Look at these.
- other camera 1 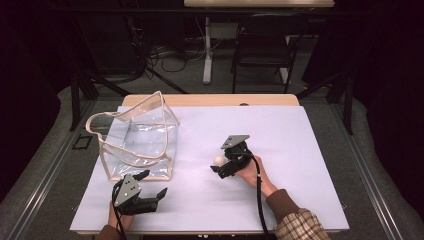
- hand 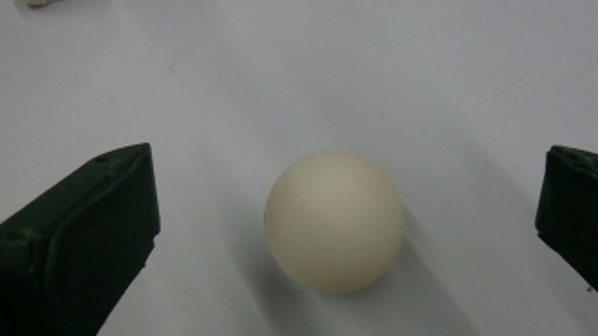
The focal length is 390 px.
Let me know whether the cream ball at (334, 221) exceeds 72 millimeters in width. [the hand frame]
nope
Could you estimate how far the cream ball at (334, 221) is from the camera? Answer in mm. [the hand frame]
94 millimeters
